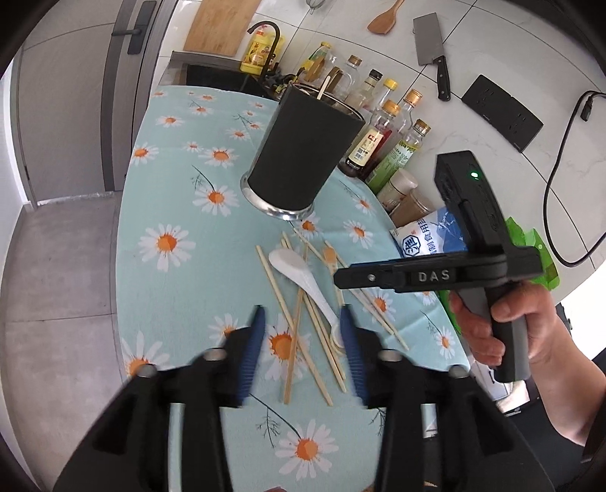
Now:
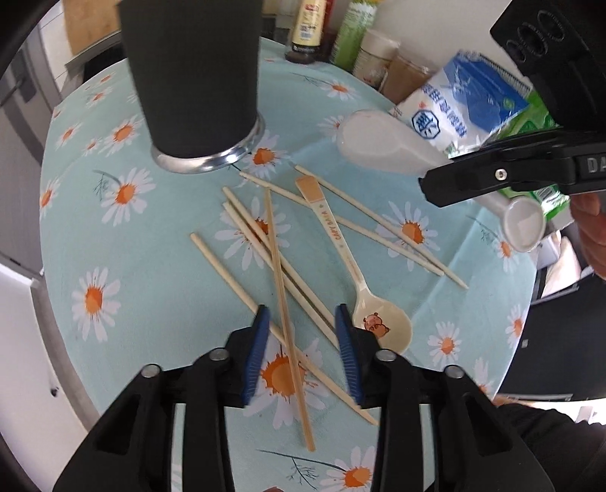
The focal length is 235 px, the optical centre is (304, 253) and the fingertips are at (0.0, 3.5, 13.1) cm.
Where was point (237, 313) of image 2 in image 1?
[270, 299]
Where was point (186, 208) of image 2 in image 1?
[256, 230]
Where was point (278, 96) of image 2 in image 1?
[326, 192]
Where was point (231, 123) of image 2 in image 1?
[300, 197]
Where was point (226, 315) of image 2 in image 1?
[260, 300]
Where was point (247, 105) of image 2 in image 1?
[314, 192]
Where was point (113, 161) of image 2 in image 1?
[210, 170]
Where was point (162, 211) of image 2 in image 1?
[240, 223]
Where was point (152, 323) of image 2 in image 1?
[212, 279]
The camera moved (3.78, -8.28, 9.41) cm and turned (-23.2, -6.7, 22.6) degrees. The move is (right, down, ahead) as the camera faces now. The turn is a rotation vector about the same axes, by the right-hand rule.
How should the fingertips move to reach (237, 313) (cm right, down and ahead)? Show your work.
In image 1: (270, 299)
Lens distortion: small
With the camera's turn undone = (270, 299) rotated by (23.2, 6.7, -22.6) degrees = (299, 209)
Parallax in y = 209 - 313 = -104 px
Pixels from centre = 209 - 253 = -44 px
Depth = (focal length · move down - pixels from centre · move ahead) / parallax = (235 · (-8.28) - (-44) · 9.41) / (-104) = (-1945.8 - (-414.04)) / (-104) = -1531.76 / (-104) = 14.7 cm
Right of the camera ≈ -4.4 cm
Down from the camera ≈ 4.0 cm
From the fingertips = (right, down, depth) - fingertips = (-4.4, 4.0, 14.7) - (0.0, 3.5, 13.1) = (-4.4, 0.5, 1.6) cm
If I closed now, would that point be between the fingertips? no
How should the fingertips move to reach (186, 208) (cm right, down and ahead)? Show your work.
In image 1: (256, 230)
Lens distortion: too large to triangulate
Estimated depth ≈ 16.6 cm
Right of the camera ≈ -9.3 cm
Down from the camera ≈ -3.6 cm
From the fingertips = (right, down, depth) - fingertips = (-9.3, -3.6, 16.6) - (0.0, 3.5, 13.1) = (-9.3, -7.1, 3.5) cm
If I closed now, would that point be between the fingertips? no
